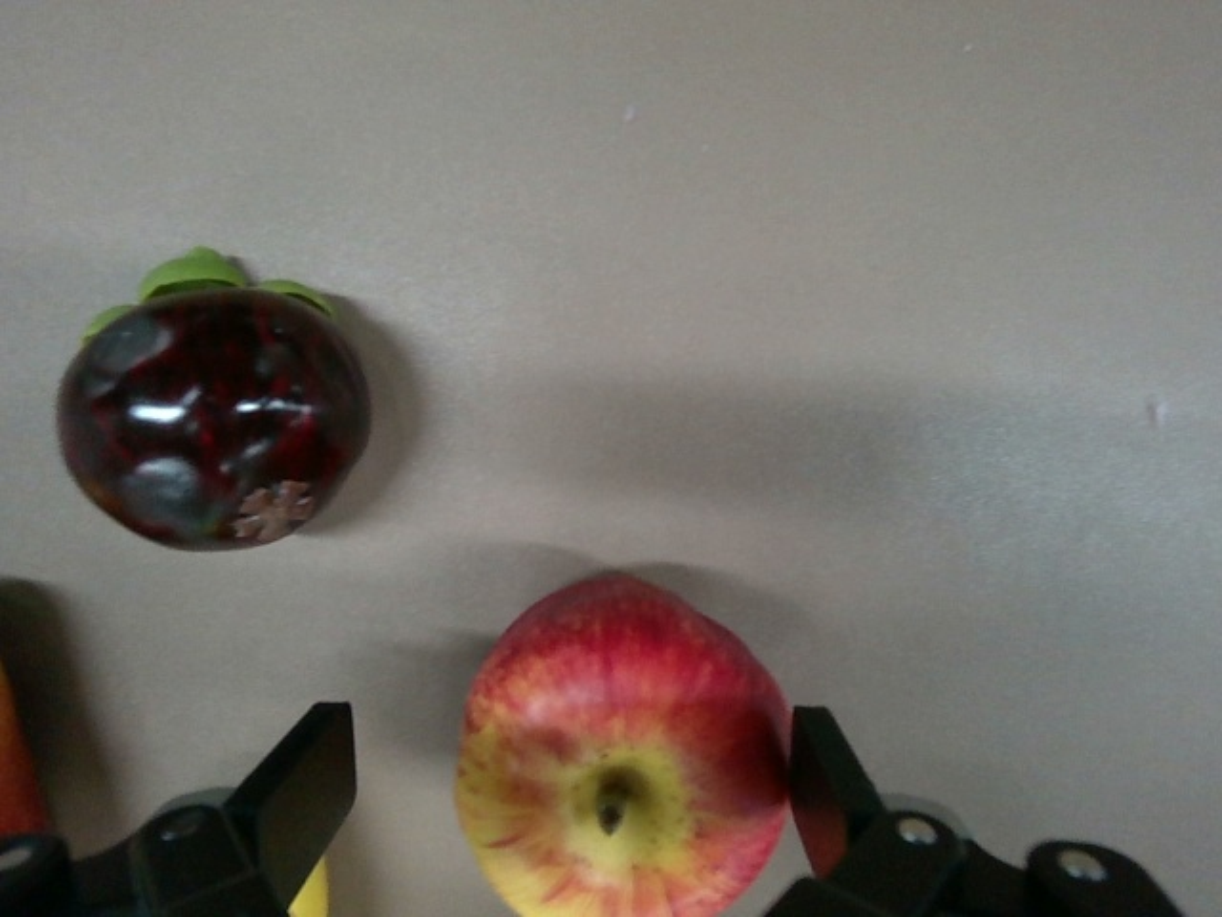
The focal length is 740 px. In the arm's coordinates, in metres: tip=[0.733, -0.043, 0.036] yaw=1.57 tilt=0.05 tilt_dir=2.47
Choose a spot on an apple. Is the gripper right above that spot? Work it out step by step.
Apple: pixel (621, 791)
Where the gripper would land: (570, 746)
Error right in the image ≈ 0.010 m
Error up in the image ≈ 0.000 m
Image right, in the arm's axes = (cos(yaw), sin(yaw)) = (cos(1.57), sin(1.57)) = (0.001, 1.000)
Image up, in the arm's axes = (-sin(yaw), cos(yaw)) = (-1.000, 0.001)
Move = error right × image right + error up × image up = 0.010 × (0.001, 1.000) + 0.000 × (-1.000, 0.001) = (0.000, 0.010) m
Target = tip + move = (0.733, -0.043) + (0.000, 0.010) = (0.733, -0.033) m
Length of the move = √(0.000² + 0.010²) = 0.010 m
Lined up (within 0.02 m)? 0.010 < 0.02, so yes
